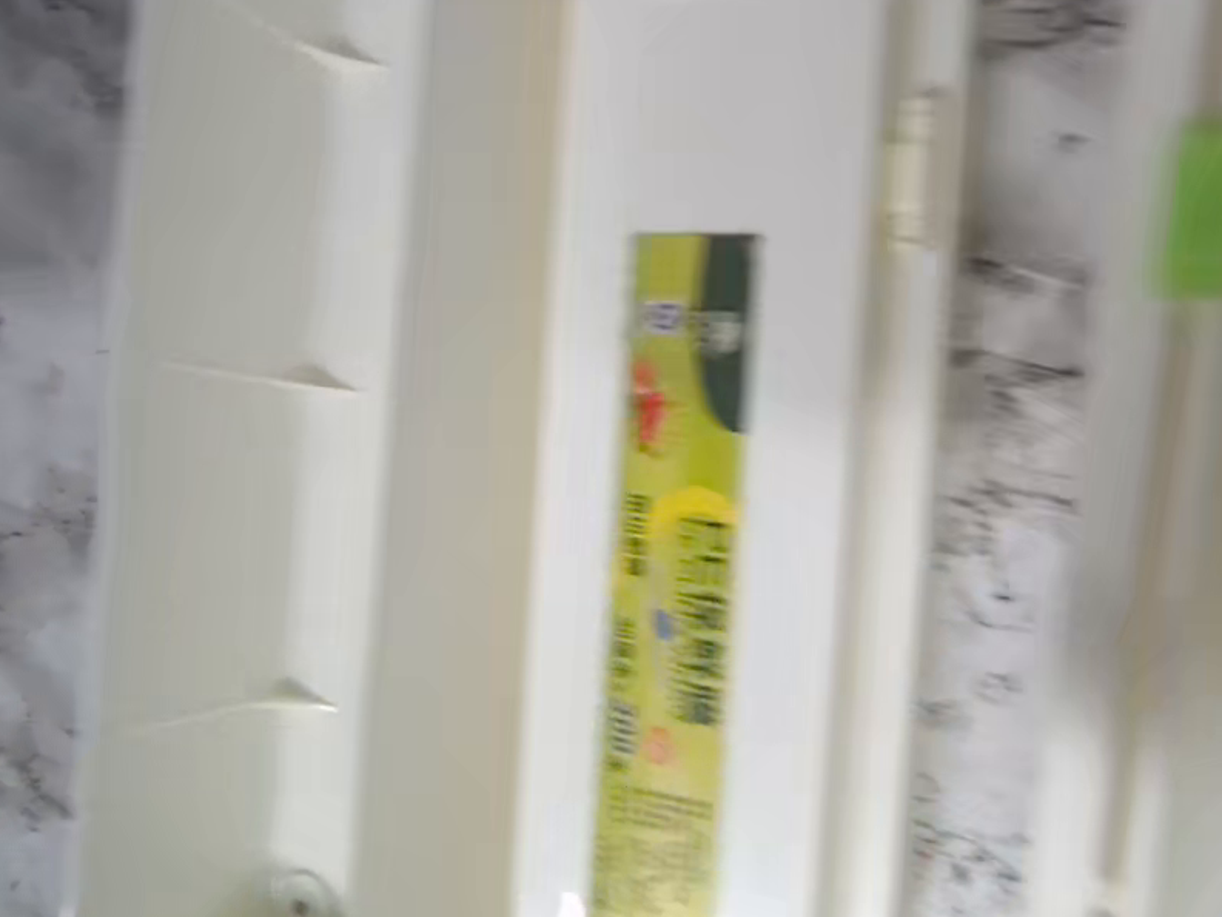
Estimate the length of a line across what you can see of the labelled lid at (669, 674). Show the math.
True size ≈ 8.7 cm
Endpoints: (530, 664), (915, 694)
Size in pixels = √((915 − 530)² + (694 − 664)²) = 386 px
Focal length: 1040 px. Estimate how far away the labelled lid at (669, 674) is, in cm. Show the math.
Distance from the camera = focal length × true size / size in pixels = 1040 × 8.7 / 386 = 23.4 cm
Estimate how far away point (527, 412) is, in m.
0.243
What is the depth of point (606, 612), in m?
0.229
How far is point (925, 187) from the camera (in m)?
0.218
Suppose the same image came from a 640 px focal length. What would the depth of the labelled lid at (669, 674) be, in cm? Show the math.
Distance from the camera = focal length × true size / size in pixels = 640 × 8.7 / 386 = 14.4 cm
